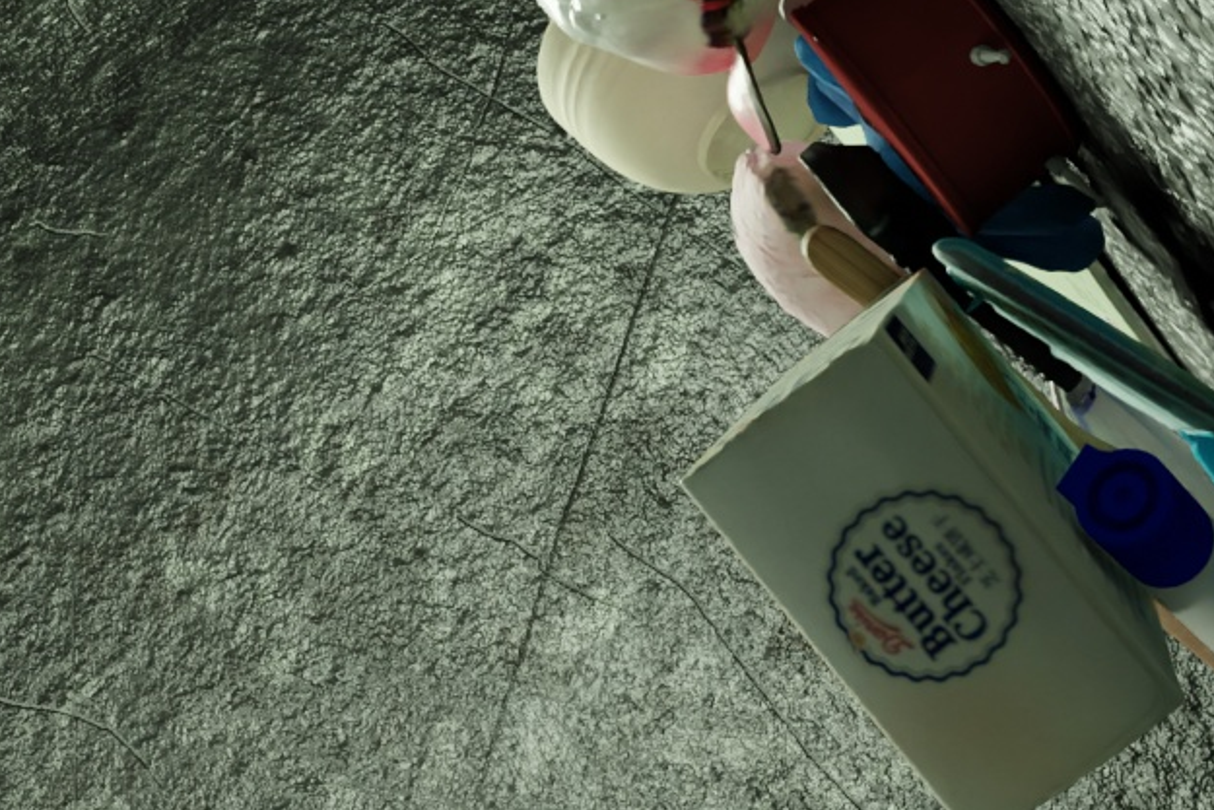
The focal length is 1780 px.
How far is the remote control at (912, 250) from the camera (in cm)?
62.9
